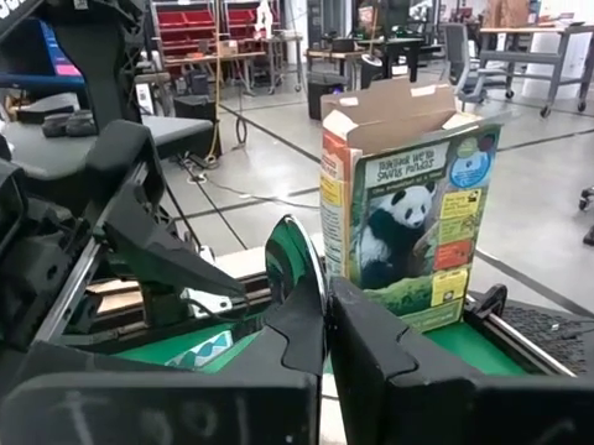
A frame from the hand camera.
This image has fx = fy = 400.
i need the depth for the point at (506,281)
approximately 2.16 metres
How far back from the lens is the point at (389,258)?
approximately 0.44 metres
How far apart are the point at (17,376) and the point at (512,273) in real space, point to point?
approximately 2.44 metres
